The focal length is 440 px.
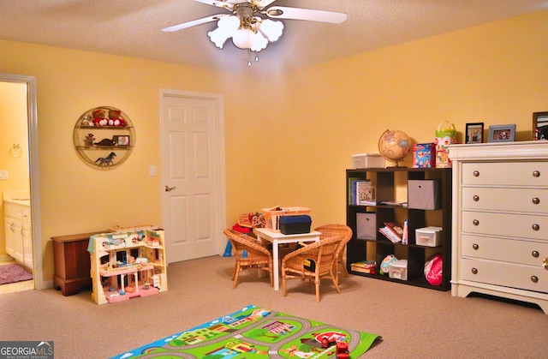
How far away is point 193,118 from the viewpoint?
580cm

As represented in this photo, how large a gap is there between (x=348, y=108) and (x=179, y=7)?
2.55 metres

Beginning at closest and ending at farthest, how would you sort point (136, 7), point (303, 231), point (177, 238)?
point (136, 7) → point (303, 231) → point (177, 238)

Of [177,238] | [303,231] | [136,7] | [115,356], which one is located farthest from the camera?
[177,238]

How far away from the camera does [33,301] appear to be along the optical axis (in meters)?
4.20

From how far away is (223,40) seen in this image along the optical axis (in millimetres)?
3207

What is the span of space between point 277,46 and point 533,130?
2708 mm

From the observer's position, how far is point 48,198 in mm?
4633

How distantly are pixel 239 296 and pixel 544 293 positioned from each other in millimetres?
2591

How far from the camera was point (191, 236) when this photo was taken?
5828mm

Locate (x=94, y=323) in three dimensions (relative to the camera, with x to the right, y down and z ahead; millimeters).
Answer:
(-1452, 1164, 3576)

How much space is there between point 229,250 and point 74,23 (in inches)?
130

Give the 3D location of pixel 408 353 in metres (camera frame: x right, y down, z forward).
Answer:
(0.88, 1.14, 2.89)

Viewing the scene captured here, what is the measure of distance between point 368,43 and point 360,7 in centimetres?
120

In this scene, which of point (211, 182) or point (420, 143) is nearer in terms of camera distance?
point (420, 143)

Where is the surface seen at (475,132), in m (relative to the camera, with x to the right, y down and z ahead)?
(1.91, -0.45, 4.19)

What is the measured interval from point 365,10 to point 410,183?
1.72 metres

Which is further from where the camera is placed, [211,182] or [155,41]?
[211,182]

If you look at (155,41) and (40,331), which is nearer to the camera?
(40,331)

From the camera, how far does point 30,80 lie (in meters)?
4.45

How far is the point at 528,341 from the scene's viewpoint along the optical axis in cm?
306

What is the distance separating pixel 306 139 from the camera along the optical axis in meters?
5.93

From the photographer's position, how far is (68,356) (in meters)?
2.95
